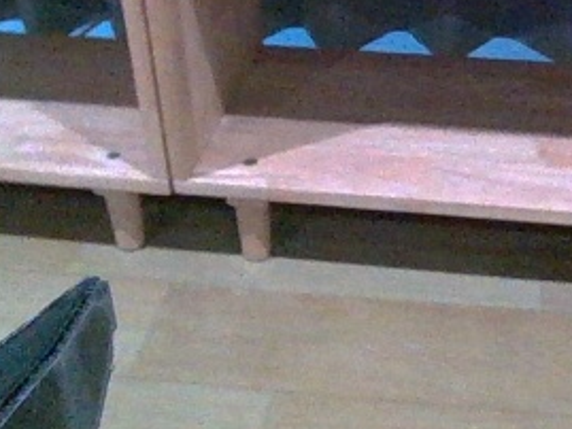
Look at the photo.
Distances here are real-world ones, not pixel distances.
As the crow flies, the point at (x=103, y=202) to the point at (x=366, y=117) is 30.2 cm.
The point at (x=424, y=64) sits 97.1 cm from the camera.
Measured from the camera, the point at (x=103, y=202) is 95.4 cm away.
